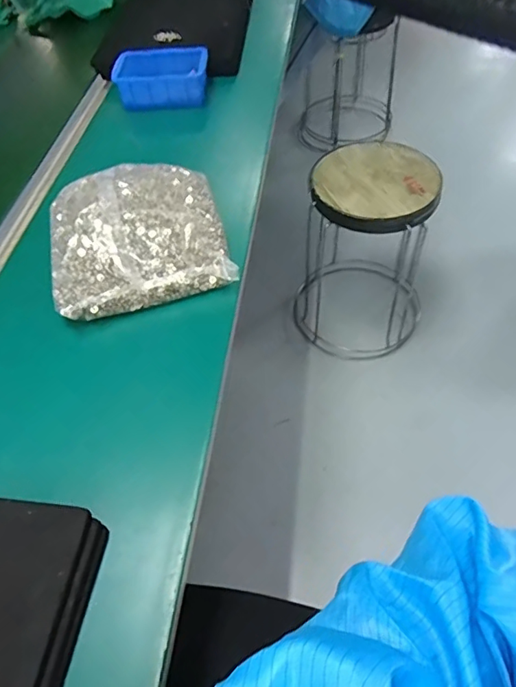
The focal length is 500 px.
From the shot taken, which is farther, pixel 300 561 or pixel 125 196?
pixel 300 561

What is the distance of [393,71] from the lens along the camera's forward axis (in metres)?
1.819

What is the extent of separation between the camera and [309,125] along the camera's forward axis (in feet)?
6.468

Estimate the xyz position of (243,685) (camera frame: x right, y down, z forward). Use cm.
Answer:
(-0.5, 12.6, 18.5)

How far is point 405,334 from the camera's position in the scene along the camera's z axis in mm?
1419

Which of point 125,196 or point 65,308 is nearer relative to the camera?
point 65,308

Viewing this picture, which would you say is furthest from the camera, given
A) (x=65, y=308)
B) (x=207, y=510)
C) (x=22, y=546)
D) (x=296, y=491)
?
(x=296, y=491)

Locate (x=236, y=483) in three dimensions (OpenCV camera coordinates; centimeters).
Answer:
(-5.1, 33.0, 118.9)

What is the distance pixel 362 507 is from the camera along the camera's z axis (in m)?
1.258

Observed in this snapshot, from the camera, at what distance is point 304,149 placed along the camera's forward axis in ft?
6.530

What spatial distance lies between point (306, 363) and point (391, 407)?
0.261 m

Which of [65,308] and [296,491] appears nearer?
[65,308]

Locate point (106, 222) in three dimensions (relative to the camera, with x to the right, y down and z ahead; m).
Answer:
(-0.172, -0.137, 0.569)

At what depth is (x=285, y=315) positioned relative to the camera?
4.821 ft

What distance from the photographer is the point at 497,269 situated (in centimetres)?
150.7

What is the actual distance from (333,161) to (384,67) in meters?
0.958

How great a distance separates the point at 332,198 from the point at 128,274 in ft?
2.140

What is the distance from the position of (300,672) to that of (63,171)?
75.3cm

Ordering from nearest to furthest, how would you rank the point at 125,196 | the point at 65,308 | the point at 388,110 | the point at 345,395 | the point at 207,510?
the point at 65,308, the point at 125,196, the point at 207,510, the point at 345,395, the point at 388,110

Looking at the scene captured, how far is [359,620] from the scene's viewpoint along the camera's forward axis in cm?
23.4

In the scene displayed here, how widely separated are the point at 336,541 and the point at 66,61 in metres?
1.211

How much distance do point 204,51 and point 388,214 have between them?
465 millimetres

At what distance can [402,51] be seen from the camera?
1.752 metres
